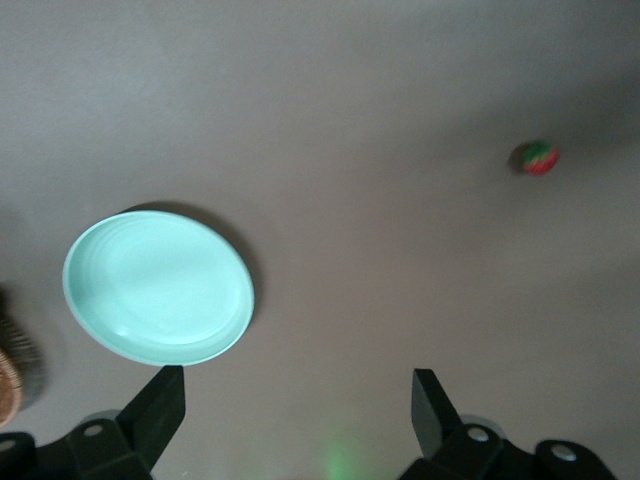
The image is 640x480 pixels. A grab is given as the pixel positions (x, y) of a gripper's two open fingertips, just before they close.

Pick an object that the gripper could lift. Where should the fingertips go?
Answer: [[521, 138], [549, 174]]

